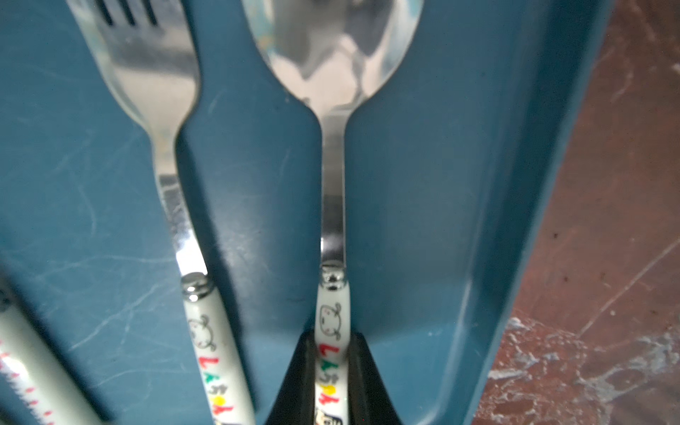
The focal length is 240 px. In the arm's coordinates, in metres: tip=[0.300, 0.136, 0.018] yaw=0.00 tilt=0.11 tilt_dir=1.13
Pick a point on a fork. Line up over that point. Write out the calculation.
Fork: pixel (138, 36)
Spot straight below the gripper: (336, 345)
Error right in the image: about -0.047 m
Error up in the image: about 0.097 m
Image right, in the arm's axes = (cos(yaw), sin(yaw)) = (cos(0.00), sin(0.00)) = (1.000, 0.000)
Image up, in the arm's axes = (-sin(yaw), cos(yaw)) = (0.000, 1.000)
Move = error right * image right + error up * image up = -0.047 * (1.000, 0.000) + 0.097 * (0.000, 1.000) = (-0.047, 0.097) m
New position = tip + move = (0.300, 0.136) + (-0.047, 0.097) = (0.253, 0.233) m
Distance to move = sqrt((-0.047)^2 + 0.097^2) = 0.108 m
Lined up to begin with (within 0.02 m)? 0.108 >= 0.02, so no
